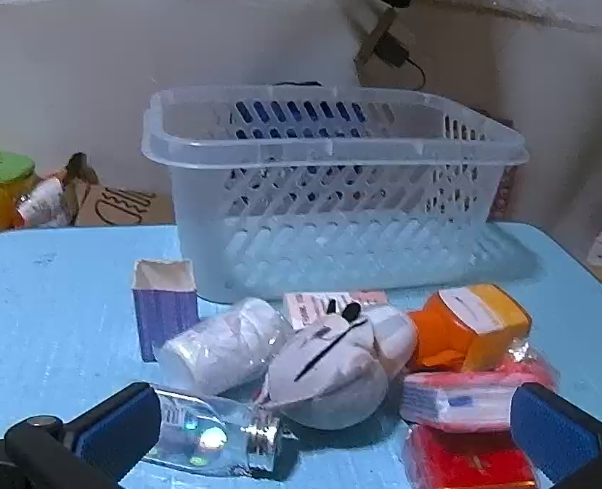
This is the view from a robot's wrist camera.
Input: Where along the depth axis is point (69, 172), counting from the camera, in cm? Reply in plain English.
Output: Around 109 cm.
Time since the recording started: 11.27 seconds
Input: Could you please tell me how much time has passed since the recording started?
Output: 11.27 seconds
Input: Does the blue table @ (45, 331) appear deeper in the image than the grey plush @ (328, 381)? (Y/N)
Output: Y.
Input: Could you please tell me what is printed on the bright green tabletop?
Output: The tabletop is light blue, without visible print.
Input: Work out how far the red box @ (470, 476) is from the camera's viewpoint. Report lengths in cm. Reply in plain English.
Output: 23 cm, roughly.
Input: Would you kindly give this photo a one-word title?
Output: Clutter
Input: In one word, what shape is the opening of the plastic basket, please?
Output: Rectangular
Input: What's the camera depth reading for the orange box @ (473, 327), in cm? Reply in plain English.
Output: Approximately 29 cm.
